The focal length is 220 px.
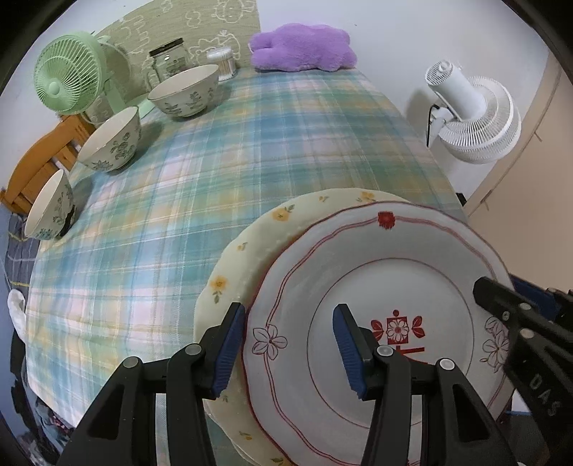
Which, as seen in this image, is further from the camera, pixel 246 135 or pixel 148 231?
pixel 246 135

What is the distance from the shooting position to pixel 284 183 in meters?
0.211

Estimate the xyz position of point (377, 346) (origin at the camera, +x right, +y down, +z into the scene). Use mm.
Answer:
(36, 39, 78)

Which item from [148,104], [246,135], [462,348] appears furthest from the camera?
[148,104]

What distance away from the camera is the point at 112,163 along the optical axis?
220 mm

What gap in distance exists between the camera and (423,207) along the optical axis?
4.94 inches

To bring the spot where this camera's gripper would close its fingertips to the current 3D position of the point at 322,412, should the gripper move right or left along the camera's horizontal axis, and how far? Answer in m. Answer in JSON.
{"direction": "right", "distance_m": 0.019}

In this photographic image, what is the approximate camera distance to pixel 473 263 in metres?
0.107

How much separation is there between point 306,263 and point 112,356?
0.680ft

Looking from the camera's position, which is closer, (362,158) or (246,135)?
(362,158)

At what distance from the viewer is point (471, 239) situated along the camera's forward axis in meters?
0.108

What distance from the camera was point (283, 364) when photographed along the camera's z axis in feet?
0.345

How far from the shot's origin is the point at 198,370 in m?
0.067

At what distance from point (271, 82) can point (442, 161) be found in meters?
0.828

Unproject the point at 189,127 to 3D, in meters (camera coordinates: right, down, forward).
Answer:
(-0.152, -0.188, 0.276)

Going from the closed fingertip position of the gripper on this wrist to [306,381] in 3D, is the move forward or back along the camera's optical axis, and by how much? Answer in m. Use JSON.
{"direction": "back", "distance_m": 0.025}

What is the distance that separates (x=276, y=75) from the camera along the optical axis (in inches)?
13.52

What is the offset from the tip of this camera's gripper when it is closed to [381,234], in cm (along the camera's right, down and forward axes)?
(5.9, -4.4, 0.1)

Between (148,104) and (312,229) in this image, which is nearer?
(312,229)

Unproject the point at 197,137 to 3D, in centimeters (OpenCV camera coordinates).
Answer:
(-12.9, -15.8, 26.1)

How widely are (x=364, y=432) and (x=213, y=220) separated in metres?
0.208

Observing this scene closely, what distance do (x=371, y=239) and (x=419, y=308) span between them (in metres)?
0.056

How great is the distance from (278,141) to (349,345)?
23.3 cm

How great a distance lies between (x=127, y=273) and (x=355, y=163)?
26.9 centimetres

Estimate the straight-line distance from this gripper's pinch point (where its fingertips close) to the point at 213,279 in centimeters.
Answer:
5.0

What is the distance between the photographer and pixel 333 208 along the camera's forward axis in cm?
14.5

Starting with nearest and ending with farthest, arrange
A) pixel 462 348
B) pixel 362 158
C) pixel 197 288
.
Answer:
pixel 462 348 < pixel 197 288 < pixel 362 158
